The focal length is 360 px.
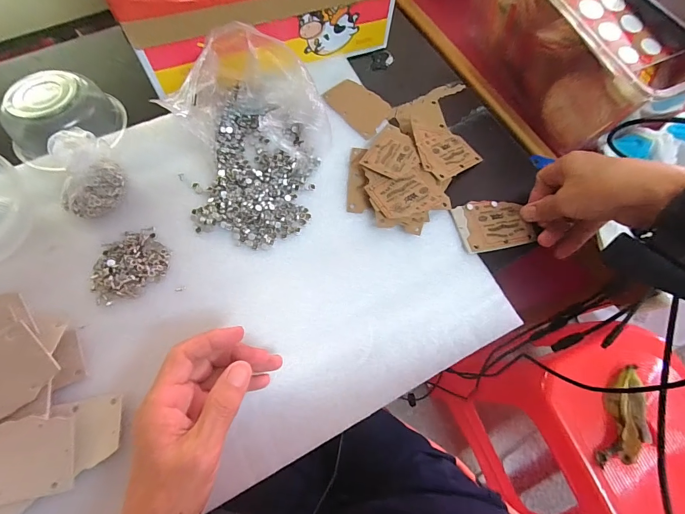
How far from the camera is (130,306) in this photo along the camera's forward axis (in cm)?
32.4

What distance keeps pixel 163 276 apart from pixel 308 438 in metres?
0.195

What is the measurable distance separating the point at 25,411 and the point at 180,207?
8.05 inches

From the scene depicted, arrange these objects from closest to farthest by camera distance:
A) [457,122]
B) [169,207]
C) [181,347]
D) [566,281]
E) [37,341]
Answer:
[181,347], [37,341], [169,207], [457,122], [566,281]

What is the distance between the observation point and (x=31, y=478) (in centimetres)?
26.6

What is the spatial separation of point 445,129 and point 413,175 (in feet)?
0.308

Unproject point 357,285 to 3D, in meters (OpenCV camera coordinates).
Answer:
(0.014, 0.027, 0.349)

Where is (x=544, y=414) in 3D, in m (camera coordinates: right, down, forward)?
(0.349, 0.271, 0.622)

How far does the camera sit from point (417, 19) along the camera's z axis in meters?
0.521

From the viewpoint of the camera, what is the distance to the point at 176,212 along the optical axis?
1.181 feet

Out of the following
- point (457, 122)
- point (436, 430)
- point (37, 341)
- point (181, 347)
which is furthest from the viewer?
point (436, 430)

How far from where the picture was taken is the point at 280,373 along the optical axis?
0.316m

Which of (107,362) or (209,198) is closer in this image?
(107,362)

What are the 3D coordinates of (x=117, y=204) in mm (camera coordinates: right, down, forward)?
(-219, -51, 351)

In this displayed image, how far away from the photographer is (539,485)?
0.976 m

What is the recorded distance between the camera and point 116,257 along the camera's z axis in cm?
33.5

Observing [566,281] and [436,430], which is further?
[436,430]

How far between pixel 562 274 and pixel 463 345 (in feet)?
1.587

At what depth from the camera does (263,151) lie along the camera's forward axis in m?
0.390

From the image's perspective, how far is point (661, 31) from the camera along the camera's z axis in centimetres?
36.8

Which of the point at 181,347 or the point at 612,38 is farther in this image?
the point at 612,38

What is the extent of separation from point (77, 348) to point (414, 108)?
0.426m

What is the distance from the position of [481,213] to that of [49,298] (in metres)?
0.424
